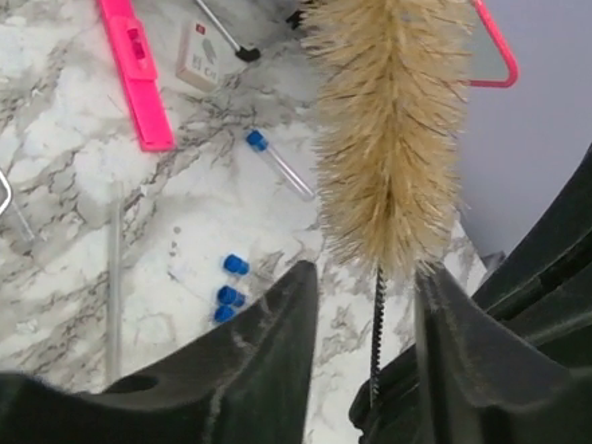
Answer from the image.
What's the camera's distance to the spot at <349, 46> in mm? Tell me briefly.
The camera is separated from the spot at <349, 46> by 98 mm.

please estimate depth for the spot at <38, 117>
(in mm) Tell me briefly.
The camera sees the spot at <38, 117> at a depth of 404 mm.

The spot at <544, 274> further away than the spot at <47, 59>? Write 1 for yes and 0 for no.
0

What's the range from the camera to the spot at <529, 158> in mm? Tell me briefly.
In camera coordinates, the spot at <529, 158> has a depth of 691 mm.

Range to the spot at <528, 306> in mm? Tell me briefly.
The z-distance from the camera to the spot at <528, 306> is 152 mm.

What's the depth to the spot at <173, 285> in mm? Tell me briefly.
From the lens, the spot at <173, 285> is about 433 mm away.

